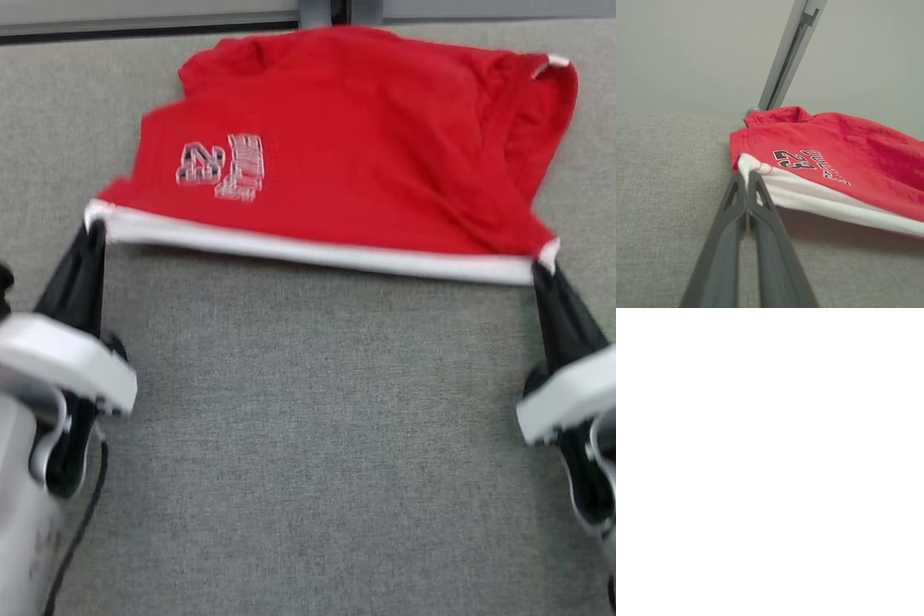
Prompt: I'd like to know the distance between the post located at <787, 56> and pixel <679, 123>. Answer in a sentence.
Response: The direct distance between the post located at <787, 56> and pixel <679, 123> works out to 410 millimetres.

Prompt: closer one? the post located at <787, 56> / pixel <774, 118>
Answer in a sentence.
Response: Looking at the post located at <787, 56> and pixel <774, 118>, what sits nearer the lens is pixel <774, 118>.

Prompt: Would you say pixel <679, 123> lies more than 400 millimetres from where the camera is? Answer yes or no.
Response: no

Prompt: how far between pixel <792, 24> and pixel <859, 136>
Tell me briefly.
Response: Between pixel <792, 24> and pixel <859, 136>, the distance is 358 millimetres.

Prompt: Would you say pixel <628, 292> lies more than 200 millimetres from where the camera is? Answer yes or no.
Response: no

